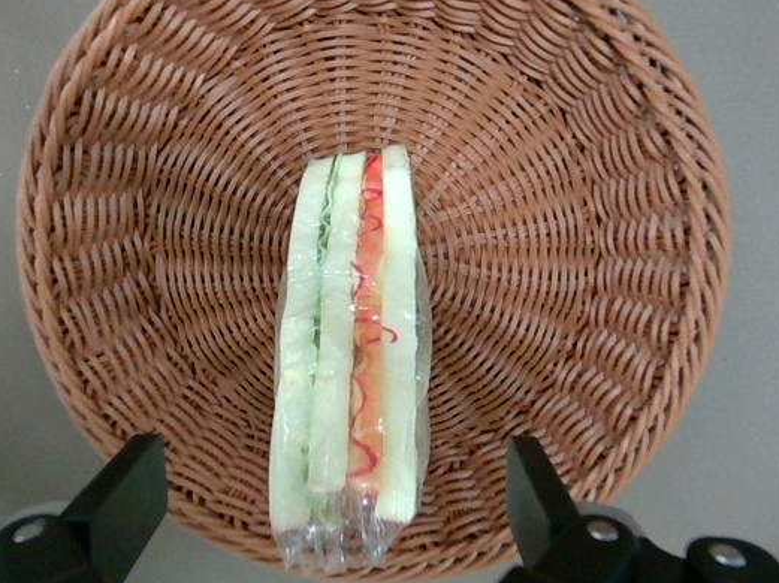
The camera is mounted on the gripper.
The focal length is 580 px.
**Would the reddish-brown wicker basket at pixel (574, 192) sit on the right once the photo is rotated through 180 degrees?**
No.

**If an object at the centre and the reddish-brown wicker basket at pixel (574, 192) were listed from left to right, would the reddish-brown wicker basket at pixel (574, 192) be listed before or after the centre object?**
After.

